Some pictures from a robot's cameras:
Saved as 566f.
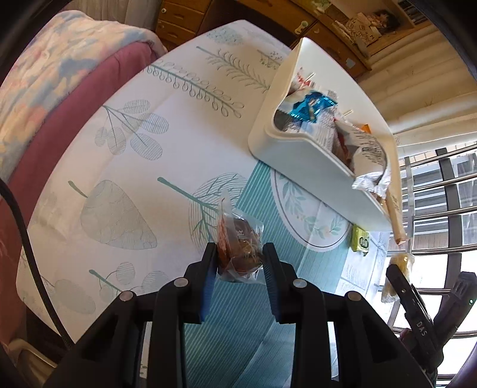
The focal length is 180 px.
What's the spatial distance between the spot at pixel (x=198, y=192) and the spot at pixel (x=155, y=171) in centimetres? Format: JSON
{"result_cm": 5.0}
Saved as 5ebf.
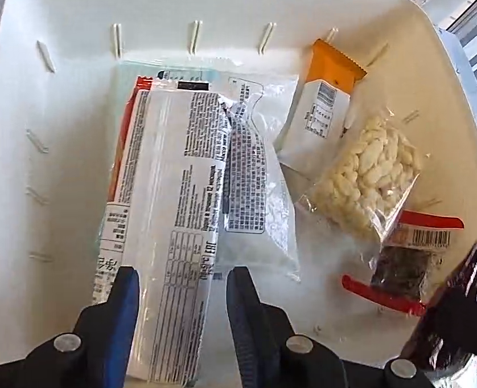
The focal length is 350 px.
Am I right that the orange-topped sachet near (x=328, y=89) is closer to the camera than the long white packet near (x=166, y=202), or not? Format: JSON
{"result": false}
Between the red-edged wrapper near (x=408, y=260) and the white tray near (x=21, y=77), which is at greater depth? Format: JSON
{"result": "red-edged wrapper"}
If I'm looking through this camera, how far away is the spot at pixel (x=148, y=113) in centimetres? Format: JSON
{"result_cm": 17.5}
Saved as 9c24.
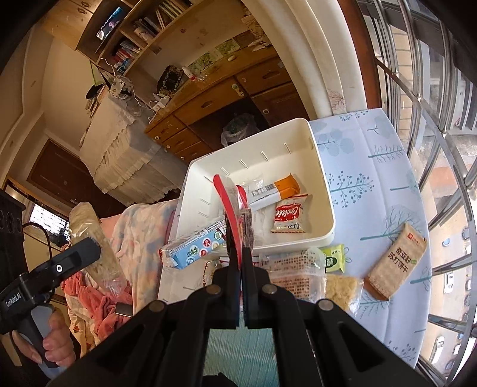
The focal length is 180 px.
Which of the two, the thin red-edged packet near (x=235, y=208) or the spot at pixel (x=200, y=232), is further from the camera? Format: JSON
{"result": "spot at pixel (x=200, y=232)"}
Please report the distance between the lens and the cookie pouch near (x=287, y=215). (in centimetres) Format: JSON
{"result_cm": 33.5}
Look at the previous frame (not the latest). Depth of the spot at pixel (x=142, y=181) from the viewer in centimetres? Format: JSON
{"result_cm": 16.5}
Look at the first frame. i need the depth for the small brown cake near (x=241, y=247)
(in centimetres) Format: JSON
{"result_cm": 11.5}
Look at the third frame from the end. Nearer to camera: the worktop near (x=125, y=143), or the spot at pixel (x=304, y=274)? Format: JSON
{"result": "worktop near (x=125, y=143)"}
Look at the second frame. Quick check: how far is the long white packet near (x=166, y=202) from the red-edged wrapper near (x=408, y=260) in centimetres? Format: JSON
{"result_cm": 17.5}
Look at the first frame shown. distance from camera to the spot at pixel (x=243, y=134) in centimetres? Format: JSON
{"result_cm": 22.1}
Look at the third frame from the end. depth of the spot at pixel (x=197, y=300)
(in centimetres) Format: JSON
{"result_cm": 6.6}
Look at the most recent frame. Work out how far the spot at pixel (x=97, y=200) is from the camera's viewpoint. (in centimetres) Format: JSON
{"result_cm": 247.8}
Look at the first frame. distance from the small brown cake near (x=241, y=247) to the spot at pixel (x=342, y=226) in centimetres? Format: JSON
{"result_cm": 24.7}
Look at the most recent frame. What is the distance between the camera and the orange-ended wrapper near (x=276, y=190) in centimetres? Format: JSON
{"result_cm": 35.3}
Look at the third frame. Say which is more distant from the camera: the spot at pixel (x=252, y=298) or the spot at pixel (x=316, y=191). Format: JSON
{"result": "spot at pixel (x=316, y=191)"}
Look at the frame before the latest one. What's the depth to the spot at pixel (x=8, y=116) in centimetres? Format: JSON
{"result_cm": 15.1}
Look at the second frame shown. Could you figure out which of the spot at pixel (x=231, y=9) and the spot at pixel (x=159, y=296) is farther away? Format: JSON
{"result": "spot at pixel (x=231, y=9)"}
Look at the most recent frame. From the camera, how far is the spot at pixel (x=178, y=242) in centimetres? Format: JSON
{"result_cm": 28.8}
